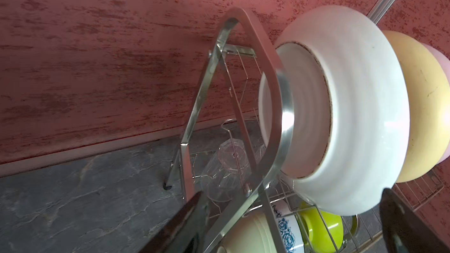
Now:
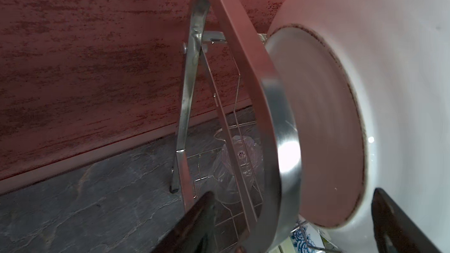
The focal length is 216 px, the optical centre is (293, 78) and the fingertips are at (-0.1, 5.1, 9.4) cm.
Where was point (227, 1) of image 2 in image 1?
[253, 21]
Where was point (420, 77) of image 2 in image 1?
[365, 77]
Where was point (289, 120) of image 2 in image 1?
[289, 99]
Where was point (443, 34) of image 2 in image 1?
[376, 51]
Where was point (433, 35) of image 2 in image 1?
[371, 52]
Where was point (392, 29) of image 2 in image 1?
[349, 47]
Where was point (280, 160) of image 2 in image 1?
[282, 122]
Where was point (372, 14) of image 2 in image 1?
[339, 37]
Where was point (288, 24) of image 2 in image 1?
[289, 41]
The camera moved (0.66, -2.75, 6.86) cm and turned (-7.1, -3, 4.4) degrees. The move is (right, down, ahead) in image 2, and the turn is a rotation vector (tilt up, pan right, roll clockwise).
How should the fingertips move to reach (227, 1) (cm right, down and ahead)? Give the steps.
Same point in image 1: (253, 21)
Lens distortion: small
Corrected for the turn = (253, 21) rotated by (7.1, 3, -4.4) degrees = (258, -5)
Shift in x = 258 − 227 = 31 px
Pixels from centre = 258 − 293 = -35 px
Depth = (focal length × move right − pixels from centre × move ahead) ÷ shift = (216 × 0.66 − (-35) × 6.86) ÷ 31 = (142.56 − (-240.1)) ÷ 31 = 382.66 ÷ 31 = 12.3 cm
Right of the camera ≈ -3.8 cm
Down from the camera ≈ -4.1 cm
From the fingertips = (right, down, depth) − fingertips = (-3.8, -4.1, 12.3) − (-0.1, 5.1, 9.4) = (-3.7, -9.2, 2.9) cm
Between the fingers? no
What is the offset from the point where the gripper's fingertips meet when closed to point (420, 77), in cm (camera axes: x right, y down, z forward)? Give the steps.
Same point in image 1: (365, 77)
Lens distortion: small
Corrected for the turn = (365, 77) rotated by (7.1, 3, -4.4) degrees = (377, 44)
Shift in x = 377 − 420 = -43 px
Pixels from centre = 377 − 293 = 84 px
Depth = (focal length × move right − pixels from centre × move ahead) ÷ shift = (216 × 0.66 − 84 × 6.86) ÷ (-43) = (142.56 − 576.24) ÷ (-43) = -433.68 ÷ (-43) = 10.1 cm
Right of the camera = (x − centre x) × depth ÷ focal length = (420 − 293) × 10.1 ÷ 216 = 5.9 cm
Down from the camera = (y − centre y) × depth ÷ focal length = (77 − 78) × 10.1 ÷ 216 = 0.0 cm
From the fingertips = (right, down, depth) − fingertips = (5.9, 0.0, 10.1) − (-0.1, 5.1, 9.4) = (6.0, -5.1, 0.7) cm
Between the fingers? no
